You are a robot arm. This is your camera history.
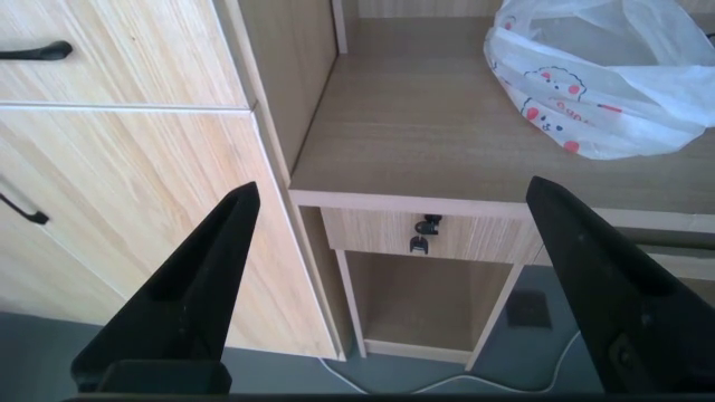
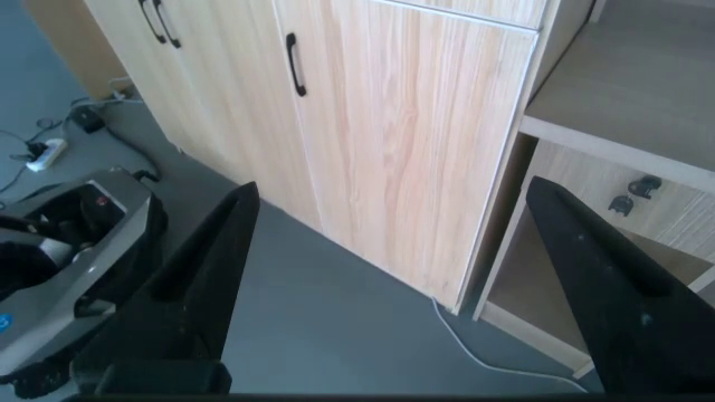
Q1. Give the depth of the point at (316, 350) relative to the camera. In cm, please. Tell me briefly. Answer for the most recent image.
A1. It's about 96.1 cm away.

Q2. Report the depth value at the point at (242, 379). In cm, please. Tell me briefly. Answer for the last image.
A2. That's 92.8 cm.

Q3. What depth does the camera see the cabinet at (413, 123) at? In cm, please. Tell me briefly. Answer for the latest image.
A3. The camera is 60.0 cm from the cabinet at (413, 123).

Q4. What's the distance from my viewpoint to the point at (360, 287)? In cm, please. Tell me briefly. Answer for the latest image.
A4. I'd say 105.2 cm.

